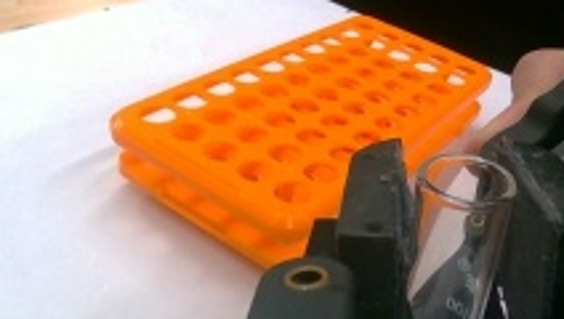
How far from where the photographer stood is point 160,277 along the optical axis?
0.949ft

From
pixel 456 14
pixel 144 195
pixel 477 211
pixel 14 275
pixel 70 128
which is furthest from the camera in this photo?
pixel 456 14

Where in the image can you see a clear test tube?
(461, 261)

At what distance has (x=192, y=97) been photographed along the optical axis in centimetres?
33.8

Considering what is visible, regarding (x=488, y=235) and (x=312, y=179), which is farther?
(x=312, y=179)

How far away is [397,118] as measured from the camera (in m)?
0.34

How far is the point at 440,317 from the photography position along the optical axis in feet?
0.28

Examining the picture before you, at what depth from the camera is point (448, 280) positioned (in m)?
0.08

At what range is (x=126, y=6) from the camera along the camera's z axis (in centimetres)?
54.1

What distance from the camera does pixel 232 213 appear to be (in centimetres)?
27.3

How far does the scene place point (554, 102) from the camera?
0.13 meters

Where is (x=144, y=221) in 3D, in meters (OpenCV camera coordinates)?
(-0.070, 0.033, 0.321)

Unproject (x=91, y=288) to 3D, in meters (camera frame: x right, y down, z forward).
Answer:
(-0.085, 0.059, 0.282)

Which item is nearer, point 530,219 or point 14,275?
point 530,219

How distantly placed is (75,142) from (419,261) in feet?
1.06

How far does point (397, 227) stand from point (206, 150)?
0.22 meters

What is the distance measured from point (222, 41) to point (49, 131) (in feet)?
0.58

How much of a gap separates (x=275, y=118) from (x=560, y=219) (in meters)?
0.26
